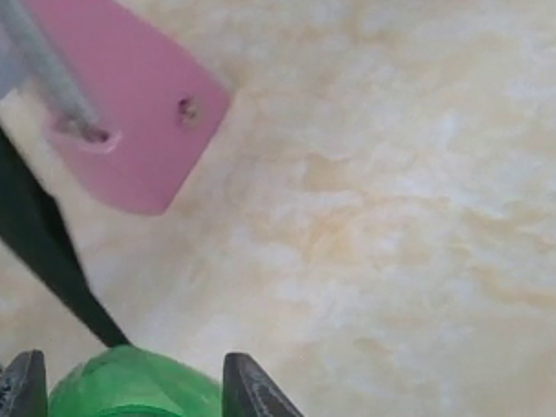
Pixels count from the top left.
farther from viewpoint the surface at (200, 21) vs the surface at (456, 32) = surface at (200, 21)
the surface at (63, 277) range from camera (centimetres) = 19.8
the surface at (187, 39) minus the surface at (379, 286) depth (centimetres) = 18.2
